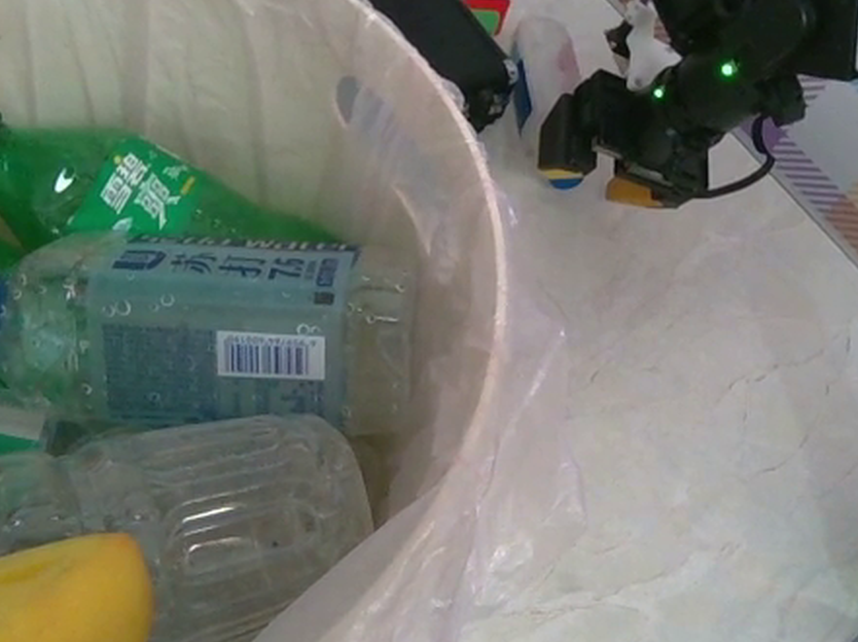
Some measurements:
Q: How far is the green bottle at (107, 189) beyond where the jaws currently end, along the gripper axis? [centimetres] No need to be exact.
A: That'd be 20 cm.
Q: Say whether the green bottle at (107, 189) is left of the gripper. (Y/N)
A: Y
